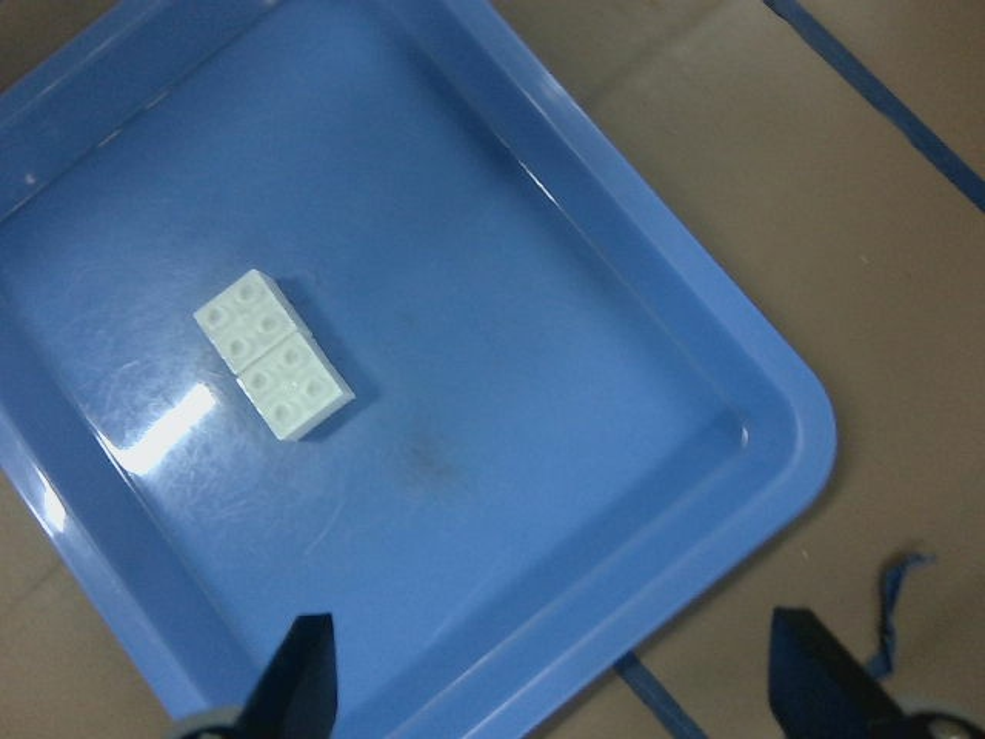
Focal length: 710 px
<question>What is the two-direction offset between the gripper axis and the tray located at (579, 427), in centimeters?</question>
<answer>Right: 2.2 cm, up: 2.2 cm.</answer>
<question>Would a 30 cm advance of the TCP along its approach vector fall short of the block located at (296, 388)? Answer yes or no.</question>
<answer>No.</answer>
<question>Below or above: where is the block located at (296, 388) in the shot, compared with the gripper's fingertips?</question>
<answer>Above.</answer>
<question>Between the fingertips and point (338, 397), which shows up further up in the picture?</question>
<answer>Point (338, 397).</answer>
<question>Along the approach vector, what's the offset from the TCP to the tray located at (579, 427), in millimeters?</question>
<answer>137 mm.</answer>
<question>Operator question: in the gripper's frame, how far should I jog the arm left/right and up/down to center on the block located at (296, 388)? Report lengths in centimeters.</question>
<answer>Left: 9.3 cm, up: 3.9 cm.</answer>
